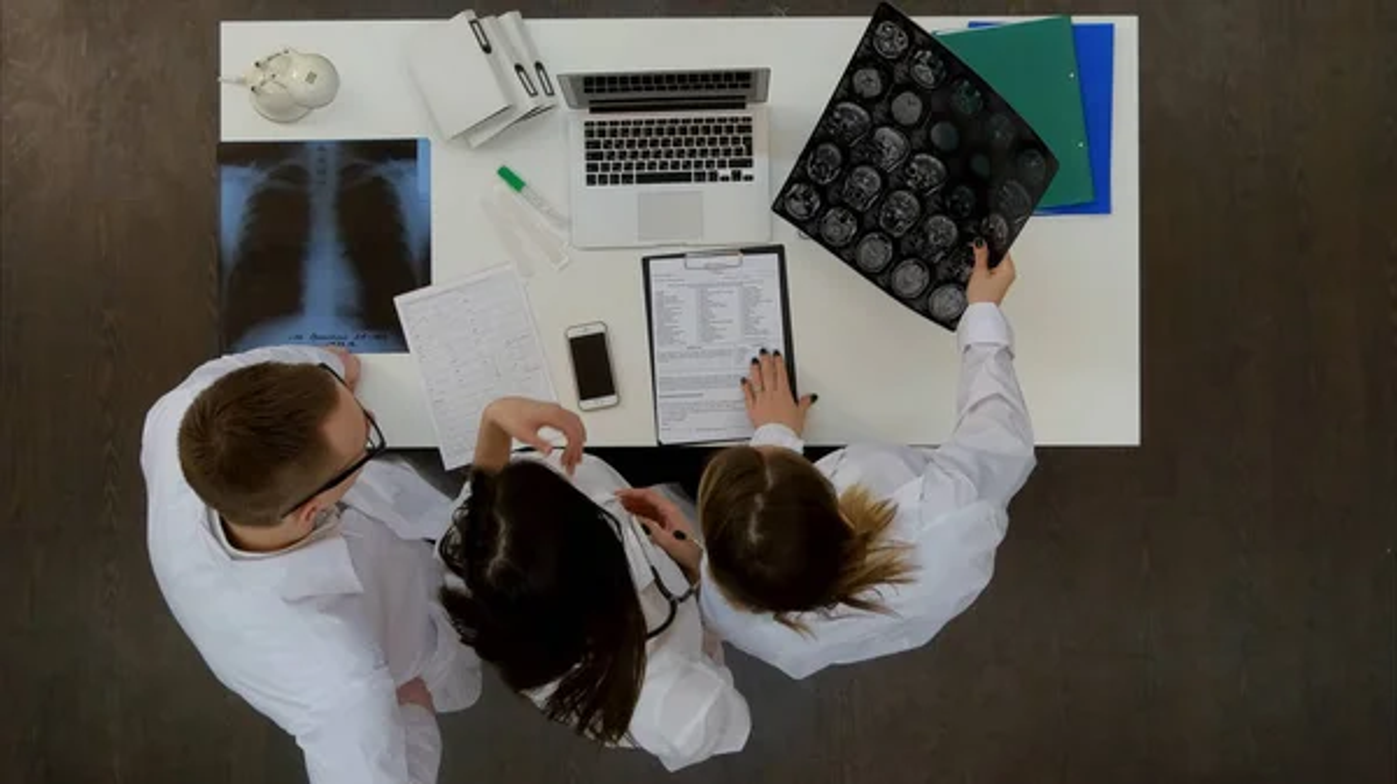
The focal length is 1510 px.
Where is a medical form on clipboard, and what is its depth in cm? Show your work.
Location: (713, 338)
Edges: (685, 443), (734, 250)
Apparent span = √((734 − 685)² + (443 − 250)²) = 199 px
Physical span ≈ 31.6 cm
Depth = focal length × physical span ÷ apparent span = 1510 × 31.6 ÷ 199 = 239.8 cm
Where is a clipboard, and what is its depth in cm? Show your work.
Location: (701, 266)
Edges: (660, 445), (750, 247)
Apparent span = √((750 − 660)² + (445 − 247)²) = 217 px
Physical span ≈ 34.4 cm
Depth = focal length × physical span ÷ apparent span = 1510 × 34.4 ÷ 217 = 239.4 cm
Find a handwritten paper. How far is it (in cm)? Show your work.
Location: (473, 352)
Edges: (464, 464), (480, 273)
Apparent span = √((480 − 464)² + (464 − 273)²) = 192 px
Physical span ≈ 30.3 cm
Depth = focal length × physical span ÷ apparent span = 1510 × 30.3 ÷ 192 = 238.3 cm
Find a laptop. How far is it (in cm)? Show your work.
Location: (669, 157)
Edges: (569, 157), (767, 157)
Apparent span = 767 − 569 = 198 px
Physical span ≈ 31.2 cm
Depth = focal length × physical span ÷ apparent span = 1510 × 31.2 ÷ 198 = 237.9 cm
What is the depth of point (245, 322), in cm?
241.5
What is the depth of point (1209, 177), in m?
3.15
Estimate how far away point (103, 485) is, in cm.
309.6
